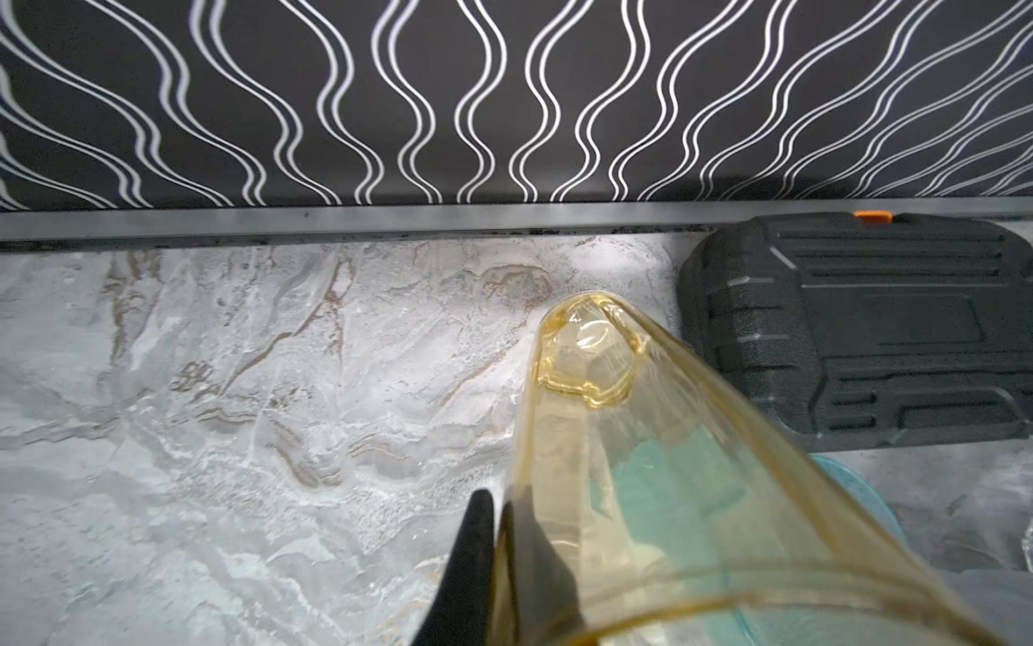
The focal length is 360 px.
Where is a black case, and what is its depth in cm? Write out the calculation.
Position in the image: (866, 326)
Endpoints: (855, 217), (855, 448)
Size in pixels = 448 - 217 = 231 px
Physical size ~ 13.8 cm
Distance from the camera = focal length * physical size / size in pixels = 360 * 13.8 / 231 = 21.5 cm
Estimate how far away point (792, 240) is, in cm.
22.9
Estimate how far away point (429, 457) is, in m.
0.234
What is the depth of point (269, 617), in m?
0.203
